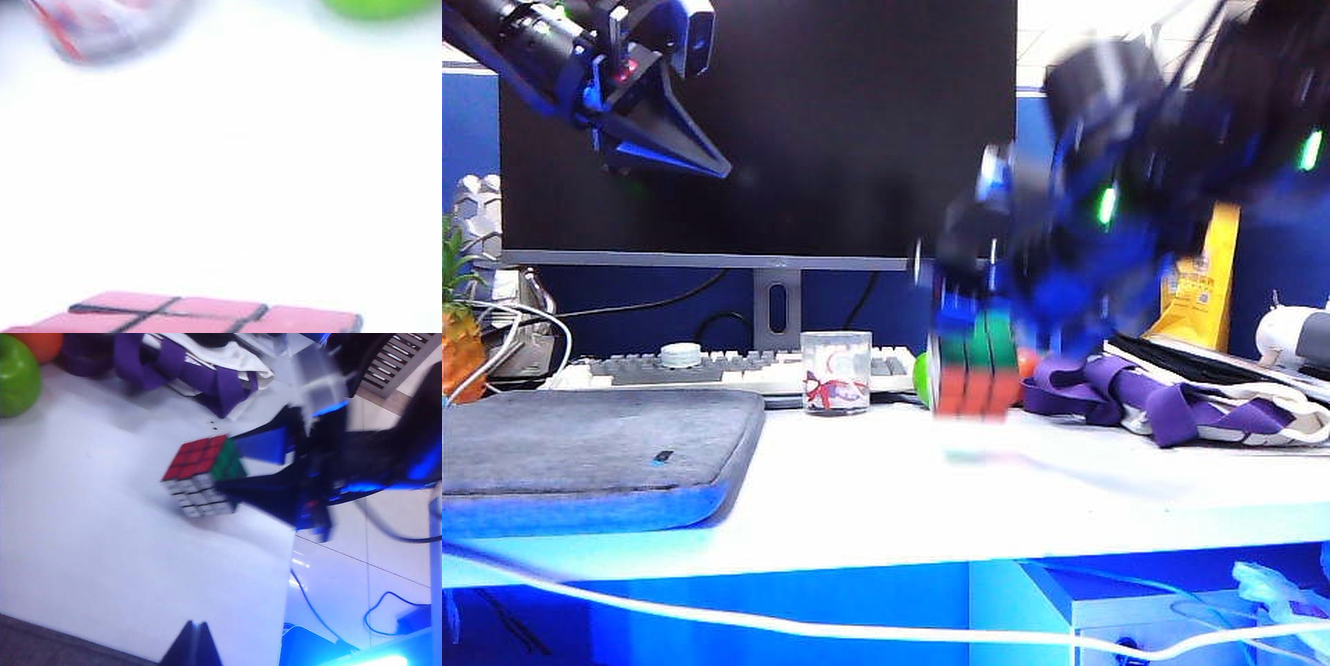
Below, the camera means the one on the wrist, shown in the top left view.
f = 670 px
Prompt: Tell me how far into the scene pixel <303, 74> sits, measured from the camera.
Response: 29.2cm

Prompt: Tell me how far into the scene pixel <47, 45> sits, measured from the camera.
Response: 34.9cm

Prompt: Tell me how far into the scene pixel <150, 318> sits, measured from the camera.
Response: 12.5cm

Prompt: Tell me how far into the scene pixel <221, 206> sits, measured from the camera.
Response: 24.9cm

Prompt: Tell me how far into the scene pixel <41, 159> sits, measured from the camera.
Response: 28.7cm

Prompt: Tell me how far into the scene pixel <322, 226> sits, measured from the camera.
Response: 23.2cm

